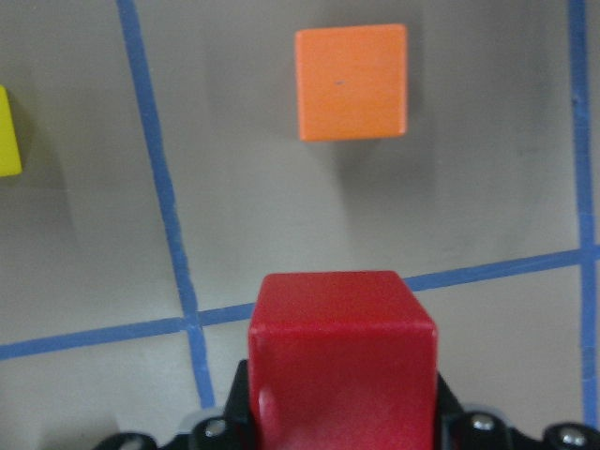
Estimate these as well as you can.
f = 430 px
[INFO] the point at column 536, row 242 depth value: 26.4 cm.
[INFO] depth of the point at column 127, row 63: 24.0 cm.
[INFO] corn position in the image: Corn not visible.
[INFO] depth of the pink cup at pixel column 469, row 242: Not in view.
